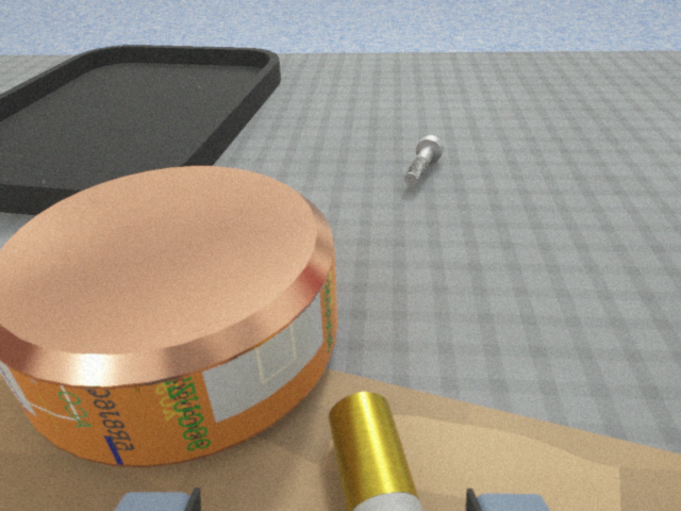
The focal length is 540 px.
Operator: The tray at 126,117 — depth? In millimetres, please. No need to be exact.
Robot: approx. 281 mm
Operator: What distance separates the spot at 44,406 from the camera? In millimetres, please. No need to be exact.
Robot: approx. 109 mm
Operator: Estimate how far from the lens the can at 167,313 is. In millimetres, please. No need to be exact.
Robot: approx. 110 mm
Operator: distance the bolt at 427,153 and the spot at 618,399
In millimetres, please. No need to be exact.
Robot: approx. 126 mm
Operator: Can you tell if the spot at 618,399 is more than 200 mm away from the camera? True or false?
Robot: false
